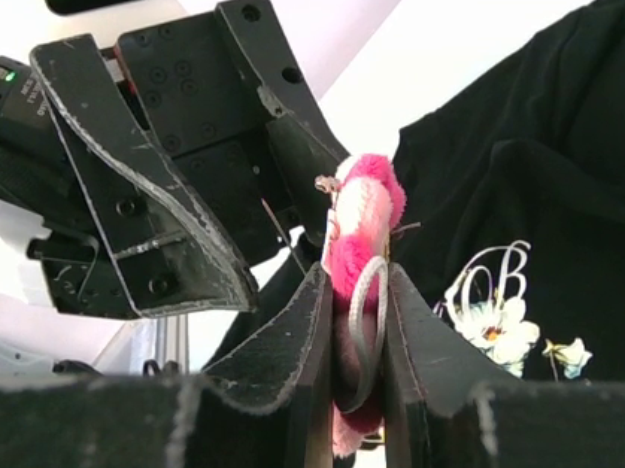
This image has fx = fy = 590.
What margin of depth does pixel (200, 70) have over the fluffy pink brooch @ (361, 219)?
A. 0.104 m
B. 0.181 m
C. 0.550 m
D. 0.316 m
A

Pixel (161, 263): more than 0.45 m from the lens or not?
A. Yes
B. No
B

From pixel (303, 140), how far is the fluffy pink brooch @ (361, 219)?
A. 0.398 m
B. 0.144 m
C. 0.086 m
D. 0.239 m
C

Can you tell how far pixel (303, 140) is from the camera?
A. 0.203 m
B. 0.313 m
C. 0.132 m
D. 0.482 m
A

